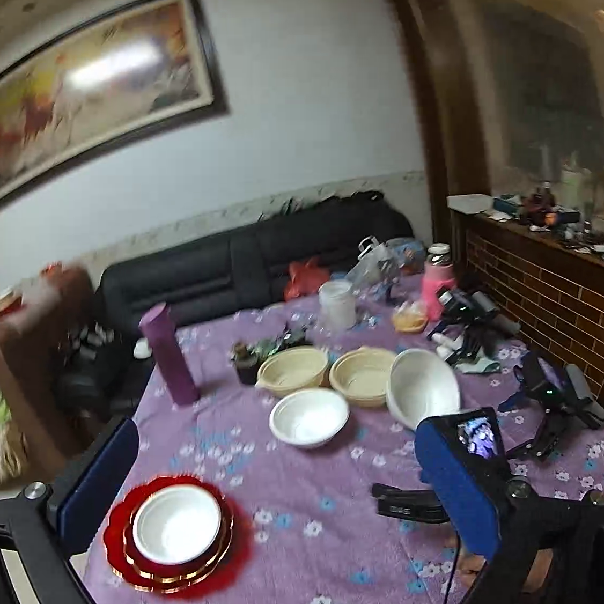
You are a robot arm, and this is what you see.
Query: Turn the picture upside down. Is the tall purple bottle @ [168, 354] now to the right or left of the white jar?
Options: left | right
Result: right
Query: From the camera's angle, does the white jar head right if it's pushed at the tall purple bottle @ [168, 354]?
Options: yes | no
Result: no
